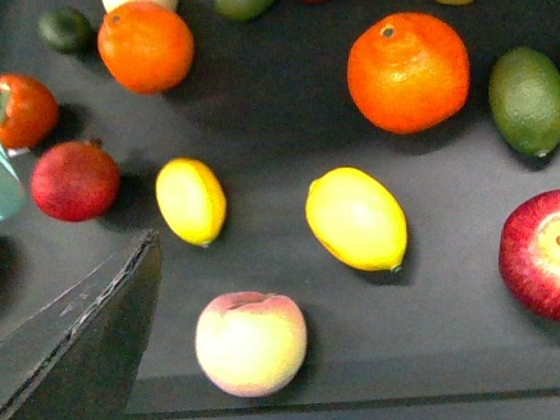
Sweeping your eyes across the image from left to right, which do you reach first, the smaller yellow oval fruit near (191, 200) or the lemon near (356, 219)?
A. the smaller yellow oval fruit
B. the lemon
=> A.
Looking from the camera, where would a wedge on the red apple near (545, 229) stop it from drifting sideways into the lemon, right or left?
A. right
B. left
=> B.
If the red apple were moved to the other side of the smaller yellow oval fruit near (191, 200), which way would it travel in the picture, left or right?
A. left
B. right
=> A.
